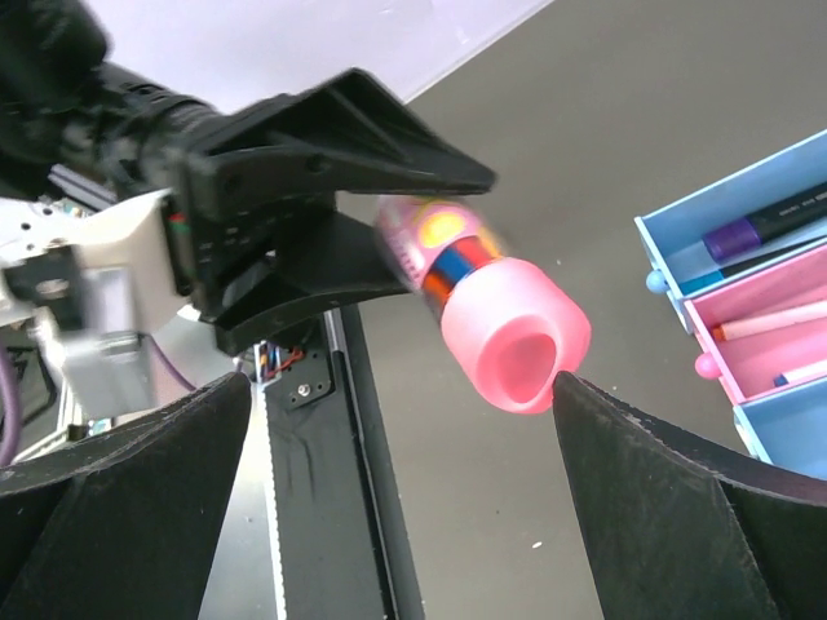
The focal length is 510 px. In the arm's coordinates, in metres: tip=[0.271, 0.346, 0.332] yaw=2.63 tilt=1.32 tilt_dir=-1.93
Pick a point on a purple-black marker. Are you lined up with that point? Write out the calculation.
Purple-black marker: at (791, 213)
Where the gripper would land, going straight down: (597, 477)
Gap right in the picture ~ 0.171 m
Gap up in the picture ~ 0.179 m
Picture right, in the arm's axes = (cos(yaw), sin(yaw)) = (cos(2.63), sin(2.63)) = (-0.872, 0.490)
Picture up, in the arm's axes = (-sin(yaw), cos(yaw)) = (-0.490, -0.872)
Move = gap right * picture right + gap up * picture up = 0.171 * (-0.872, 0.490) + 0.179 * (-0.490, -0.872) = (-0.237, -0.072) m
New position = tip + move = (0.271, 0.346) + (-0.237, -0.072) = (0.034, 0.274) m
Distance to move = sqrt((-0.237)**2 + (-0.072)**2) = 0.248 m
Lined up (within 0.02 m)? 0.248 >= 0.02, so no
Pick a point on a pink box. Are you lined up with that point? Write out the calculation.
Pink box: at (744, 364)
Where the gripper would land, going straight down: (597, 477)
Gap right in the picture ~ 0.118 m
Gap up in the picture ~ 0.073 m
Picture right, in the arm's axes = (cos(yaw), sin(yaw)) = (cos(2.63), sin(2.63)) = (-0.872, 0.490)
Picture up, in the arm's axes = (-sin(yaw), cos(yaw)) = (-0.490, -0.872)
Move = gap right * picture right + gap up * picture up = 0.118 * (-0.872, 0.490) + 0.073 * (-0.490, -0.872) = (-0.139, -0.006) m
New position = tip + move = (0.271, 0.346) + (-0.139, -0.006) = (0.132, 0.340) m
Distance to move = sqrt((-0.139)**2 + (-0.006)**2) = 0.139 m
Lined up (within 0.02 m)? 0.139 >= 0.02, so no
